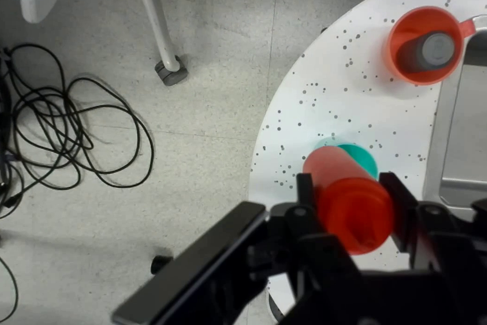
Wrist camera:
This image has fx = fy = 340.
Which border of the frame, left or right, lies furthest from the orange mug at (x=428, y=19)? Left.
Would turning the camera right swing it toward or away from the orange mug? Toward.
